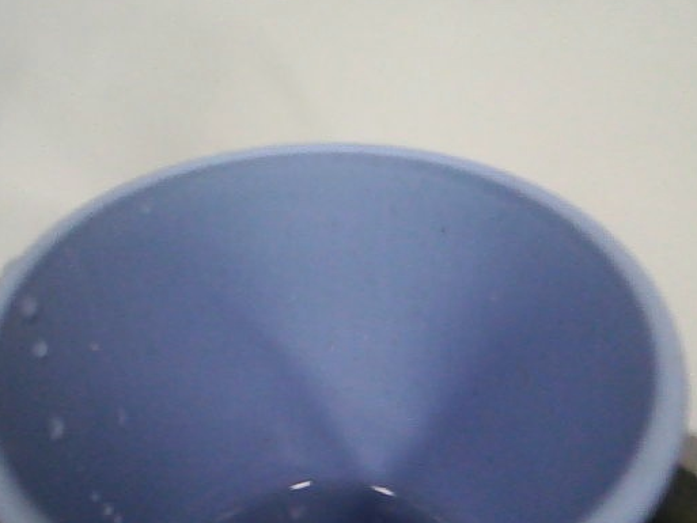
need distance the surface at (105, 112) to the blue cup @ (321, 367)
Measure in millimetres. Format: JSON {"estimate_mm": 349}
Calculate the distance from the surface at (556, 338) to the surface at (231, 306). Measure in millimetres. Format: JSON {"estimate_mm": 59}
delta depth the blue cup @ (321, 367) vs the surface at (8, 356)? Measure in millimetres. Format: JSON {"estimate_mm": 50}
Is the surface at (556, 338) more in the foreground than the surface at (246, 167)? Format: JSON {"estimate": true}
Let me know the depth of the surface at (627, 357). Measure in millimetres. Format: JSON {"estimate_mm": 90}
